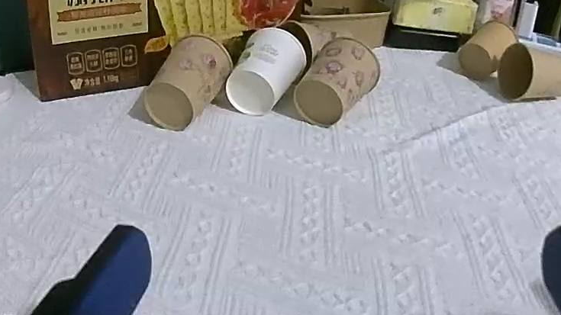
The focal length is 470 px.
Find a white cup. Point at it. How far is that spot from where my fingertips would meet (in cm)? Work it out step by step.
Where the fingertips would meet: pixel (342, 214), depth ≈ 13.1 cm
White cup: pixel (271, 63), depth ≈ 47.0 cm
Ahead = object depth − fingertip depth = 47.0 − 13.1 = 33.9 cm
Right of the fingertips ≈ -7.3 cm
Down from the fingertips ≈ -6.4 cm
Total distance = √(ahead² + right² + down²) = √(33.9² + (-7.3)² + (-6.4)²) = 35.3 cm
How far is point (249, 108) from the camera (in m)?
0.477
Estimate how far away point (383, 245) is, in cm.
32.7
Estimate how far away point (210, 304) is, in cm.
25.6
